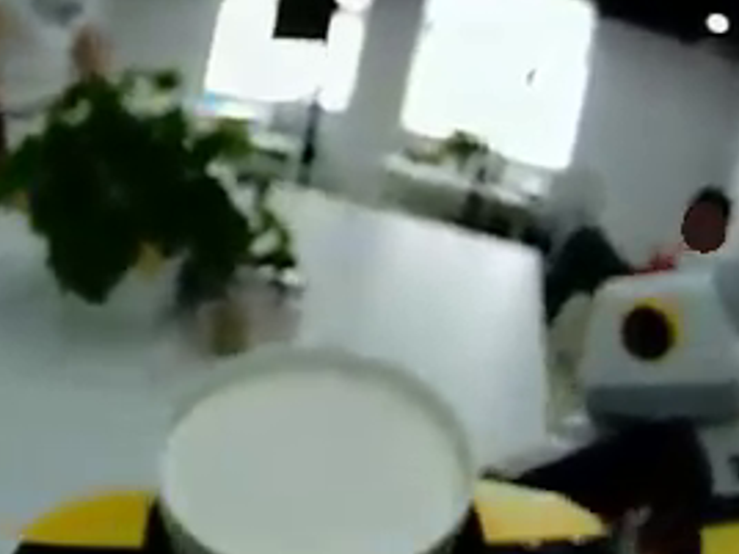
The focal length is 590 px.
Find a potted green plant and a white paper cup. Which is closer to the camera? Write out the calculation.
Potted green plant: pixel (122, 183), depth: about 63.0 cm
White paper cup: pixel (312, 461), depth: about 9.0 cm
Compare the depths: 9.0 < 63.0
Closer to the camera: white paper cup
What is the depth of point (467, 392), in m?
0.77
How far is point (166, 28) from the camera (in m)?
5.45
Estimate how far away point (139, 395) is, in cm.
61.0
